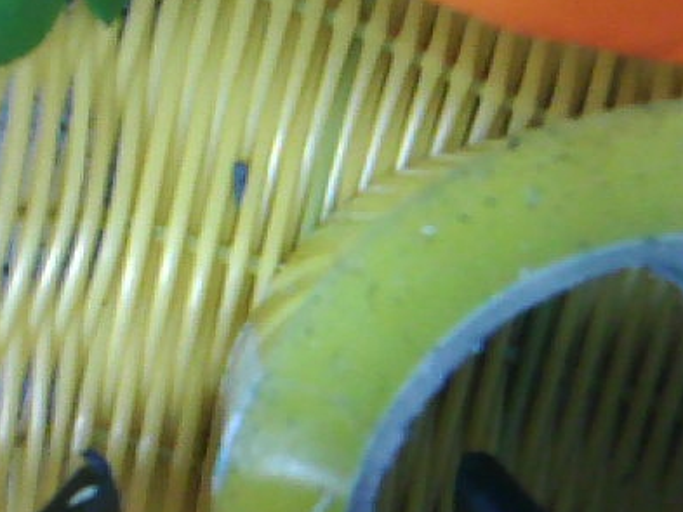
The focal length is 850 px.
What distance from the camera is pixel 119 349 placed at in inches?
5.59

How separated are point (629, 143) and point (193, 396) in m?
0.08

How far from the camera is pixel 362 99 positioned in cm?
14.9

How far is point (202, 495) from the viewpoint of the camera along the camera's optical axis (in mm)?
147

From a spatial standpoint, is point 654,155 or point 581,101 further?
point 581,101

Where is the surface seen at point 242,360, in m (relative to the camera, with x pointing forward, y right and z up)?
(0.122, -0.014, -0.015)

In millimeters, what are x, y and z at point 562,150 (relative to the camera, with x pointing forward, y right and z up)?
(100, 25, 12)

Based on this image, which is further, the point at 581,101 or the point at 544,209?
the point at 581,101

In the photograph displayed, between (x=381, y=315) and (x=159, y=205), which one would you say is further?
(x=159, y=205)

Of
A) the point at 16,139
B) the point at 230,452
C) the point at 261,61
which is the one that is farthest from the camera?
the point at 261,61

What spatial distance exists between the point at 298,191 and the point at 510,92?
0.133 ft

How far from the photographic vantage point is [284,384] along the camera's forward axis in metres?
0.10

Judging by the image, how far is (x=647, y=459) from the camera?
6.21 inches

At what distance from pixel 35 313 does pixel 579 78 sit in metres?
0.10

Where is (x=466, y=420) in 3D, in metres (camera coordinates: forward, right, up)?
(0.154, 0.022, -0.030)

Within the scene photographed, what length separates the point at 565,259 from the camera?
0.328ft

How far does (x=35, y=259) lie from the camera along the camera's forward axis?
0.430 ft

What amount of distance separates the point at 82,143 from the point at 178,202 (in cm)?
1.9

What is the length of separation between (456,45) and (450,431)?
0.223 feet

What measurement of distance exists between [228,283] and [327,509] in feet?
0.19

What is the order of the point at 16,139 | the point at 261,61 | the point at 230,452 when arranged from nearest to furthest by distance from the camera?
1. the point at 230,452
2. the point at 16,139
3. the point at 261,61

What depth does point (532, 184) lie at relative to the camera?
0.326 ft

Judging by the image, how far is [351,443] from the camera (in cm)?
9.8
